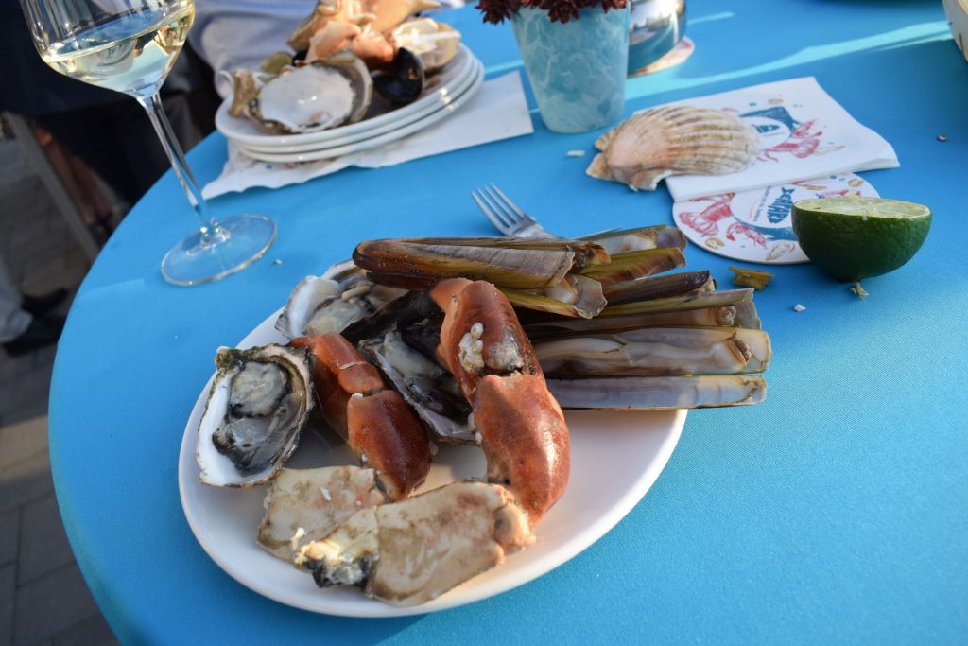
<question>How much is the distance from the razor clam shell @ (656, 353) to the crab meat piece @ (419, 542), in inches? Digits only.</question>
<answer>6.2</answer>
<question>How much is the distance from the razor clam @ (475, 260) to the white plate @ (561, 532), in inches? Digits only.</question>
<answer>6.1</answer>
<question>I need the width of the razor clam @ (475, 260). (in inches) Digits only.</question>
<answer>0.8</answer>
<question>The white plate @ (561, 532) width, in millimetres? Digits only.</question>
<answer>202</answer>
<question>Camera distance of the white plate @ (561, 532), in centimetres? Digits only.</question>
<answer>39.2</answer>
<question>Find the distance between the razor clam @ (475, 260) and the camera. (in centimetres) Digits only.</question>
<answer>48.6</answer>
